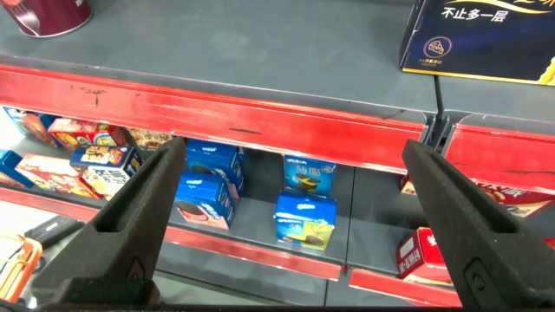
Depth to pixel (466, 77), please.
Roughly 20.9 cm from the viewpoint.
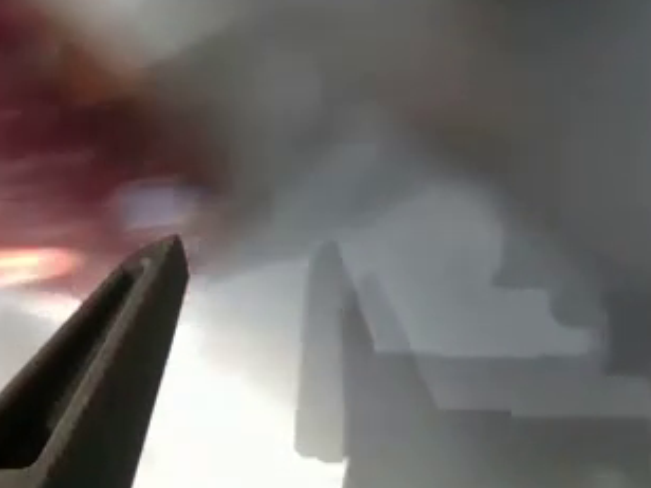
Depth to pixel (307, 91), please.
Roughly 23.9 cm from the viewpoint.
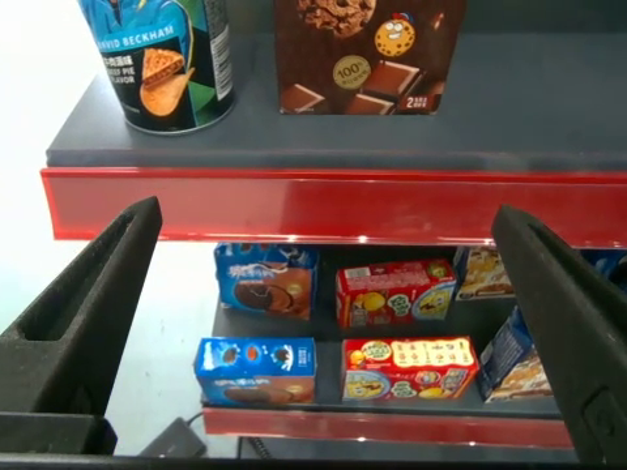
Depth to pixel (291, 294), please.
Roughly 55.5 cm from the viewpoint.
